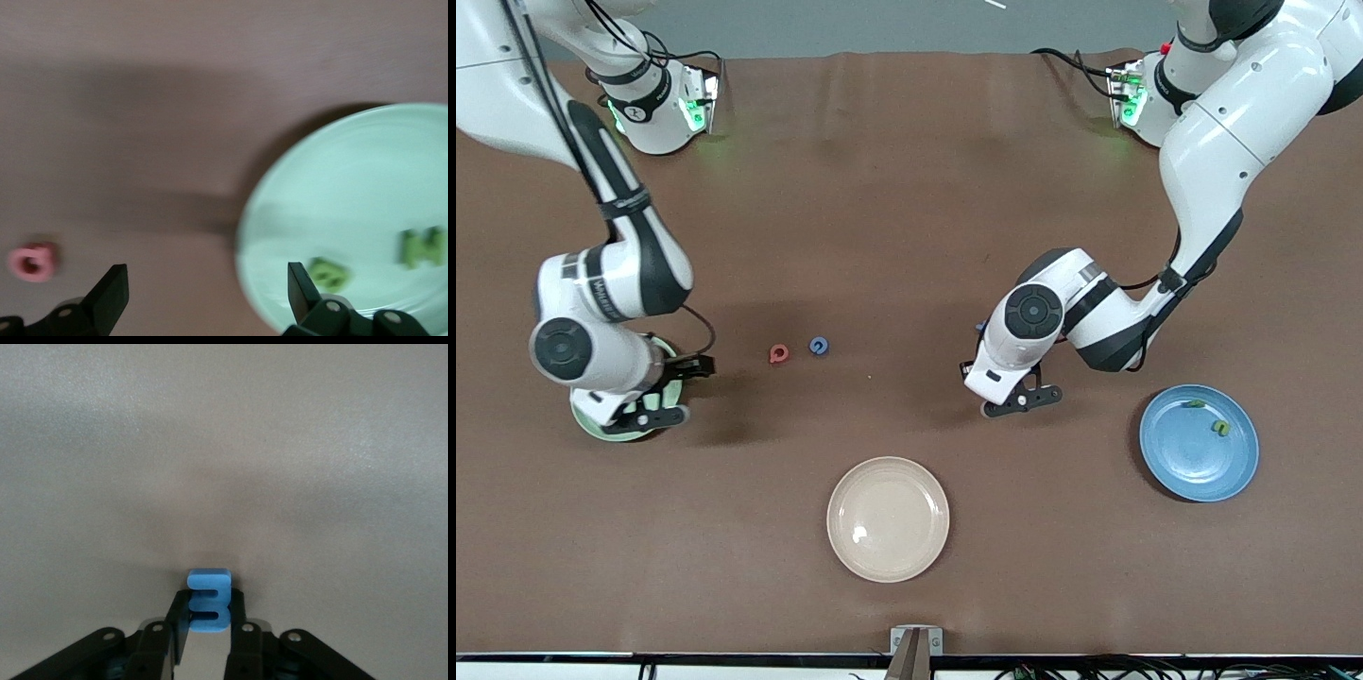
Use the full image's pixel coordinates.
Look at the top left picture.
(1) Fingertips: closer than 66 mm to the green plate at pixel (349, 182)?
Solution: Nope
